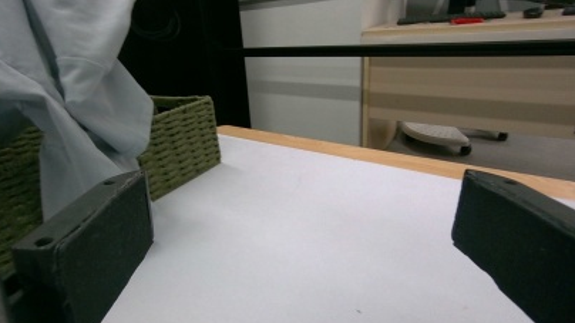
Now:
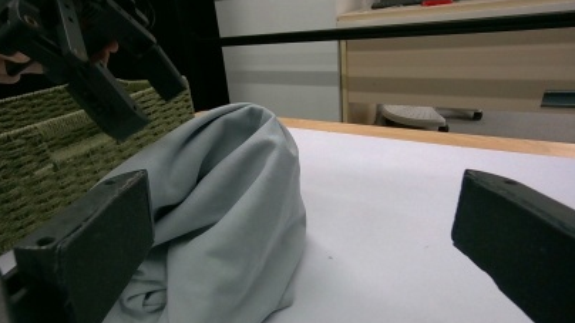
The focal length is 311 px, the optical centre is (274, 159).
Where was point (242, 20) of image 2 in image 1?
[266, 31]
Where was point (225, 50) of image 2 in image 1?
[248, 60]
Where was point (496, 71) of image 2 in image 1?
[526, 95]
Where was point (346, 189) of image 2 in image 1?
[374, 228]
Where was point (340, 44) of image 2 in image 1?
[364, 59]
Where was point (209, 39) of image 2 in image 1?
[233, 49]
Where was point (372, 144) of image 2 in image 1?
[400, 176]
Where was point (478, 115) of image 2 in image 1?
[503, 137]
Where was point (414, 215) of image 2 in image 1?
[448, 264]
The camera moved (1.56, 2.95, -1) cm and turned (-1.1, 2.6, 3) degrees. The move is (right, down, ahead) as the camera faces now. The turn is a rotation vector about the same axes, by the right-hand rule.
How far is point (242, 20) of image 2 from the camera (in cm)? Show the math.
Match in image 1: (266, 31)
Lens distortion: small
With the camera's turn undone = (266, 31) rotated by (1.1, -2.6, -3) degrees = (245, 25)
Parallax in y = 25 − 20 = 5 px, too small to triangulate
Estimated depth ≈ 169.1 cm
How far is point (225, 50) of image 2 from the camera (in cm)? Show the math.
Match in image 1: (248, 60)
Lens distortion: small
With the camera's turn undone = (248, 60) rotated by (1.1, -2.6, -3) degrees = (228, 55)
Parallax in y = 55 − 50 = 5 px, too small to triangulate
Estimated depth ≈ 183.9 cm
